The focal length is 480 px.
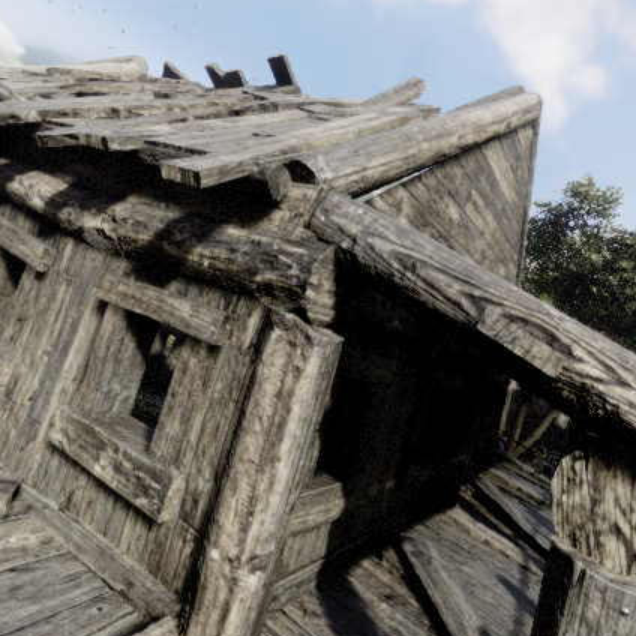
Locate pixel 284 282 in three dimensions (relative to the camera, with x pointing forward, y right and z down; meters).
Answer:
(3.09, -0.21, -0.23)

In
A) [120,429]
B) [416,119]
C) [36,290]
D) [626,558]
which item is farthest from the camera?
[416,119]

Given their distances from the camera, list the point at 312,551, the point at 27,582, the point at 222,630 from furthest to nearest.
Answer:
the point at 312,551, the point at 27,582, the point at 222,630

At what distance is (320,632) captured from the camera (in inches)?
147

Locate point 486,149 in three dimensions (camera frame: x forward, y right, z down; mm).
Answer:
(5824, 2098, -2095)

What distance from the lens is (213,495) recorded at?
319 centimetres

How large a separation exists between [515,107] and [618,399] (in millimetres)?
4986

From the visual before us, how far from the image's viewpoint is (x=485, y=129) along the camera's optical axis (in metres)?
5.27

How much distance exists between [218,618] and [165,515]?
750 mm

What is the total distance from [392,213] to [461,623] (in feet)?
12.6

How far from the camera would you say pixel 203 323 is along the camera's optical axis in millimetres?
3372

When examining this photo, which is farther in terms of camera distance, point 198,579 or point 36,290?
point 36,290

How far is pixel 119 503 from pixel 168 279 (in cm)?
171

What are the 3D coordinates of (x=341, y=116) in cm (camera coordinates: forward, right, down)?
(515, 26, -217)

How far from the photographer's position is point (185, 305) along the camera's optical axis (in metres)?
3.49

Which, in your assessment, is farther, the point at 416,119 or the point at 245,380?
the point at 416,119

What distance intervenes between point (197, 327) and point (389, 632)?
3.04 metres

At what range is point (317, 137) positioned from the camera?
3618 mm

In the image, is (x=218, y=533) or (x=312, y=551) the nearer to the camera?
(x=218, y=533)

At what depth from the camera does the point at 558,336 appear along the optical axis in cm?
236

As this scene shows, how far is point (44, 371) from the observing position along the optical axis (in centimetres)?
438

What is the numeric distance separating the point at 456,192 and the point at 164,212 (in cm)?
335

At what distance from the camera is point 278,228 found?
10.9 feet
